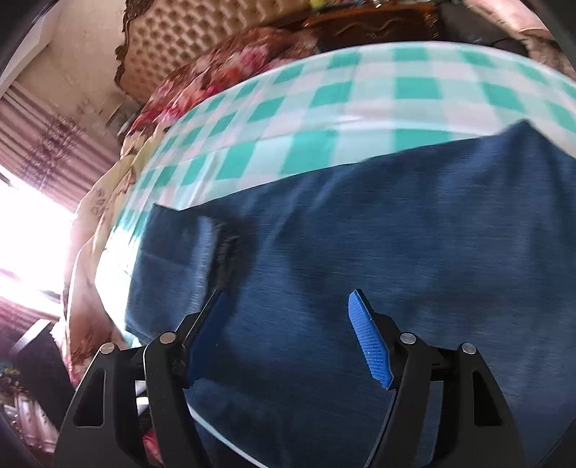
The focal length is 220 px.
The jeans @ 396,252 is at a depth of 13.2 centimetres.
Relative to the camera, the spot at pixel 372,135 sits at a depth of 19.0 centimetres.
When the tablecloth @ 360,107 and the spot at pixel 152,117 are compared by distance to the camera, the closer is the tablecloth @ 360,107.
